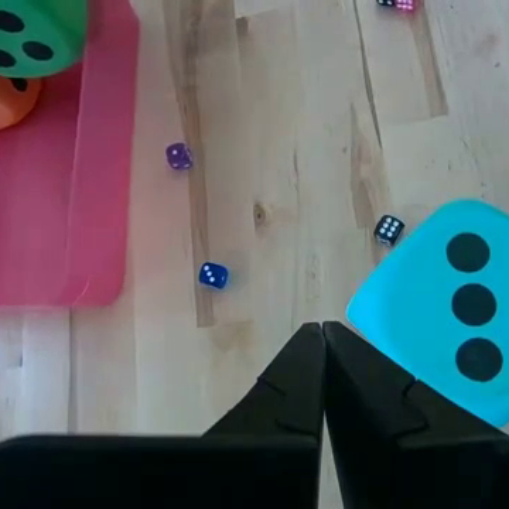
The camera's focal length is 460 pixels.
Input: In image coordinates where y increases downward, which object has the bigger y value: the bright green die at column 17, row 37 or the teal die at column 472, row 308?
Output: The teal die.
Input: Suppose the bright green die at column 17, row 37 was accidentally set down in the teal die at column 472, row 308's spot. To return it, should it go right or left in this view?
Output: Left.
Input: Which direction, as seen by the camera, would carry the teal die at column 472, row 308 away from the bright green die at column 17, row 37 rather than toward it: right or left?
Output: Right.
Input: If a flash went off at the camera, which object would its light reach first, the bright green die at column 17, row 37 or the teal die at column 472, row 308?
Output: The teal die.
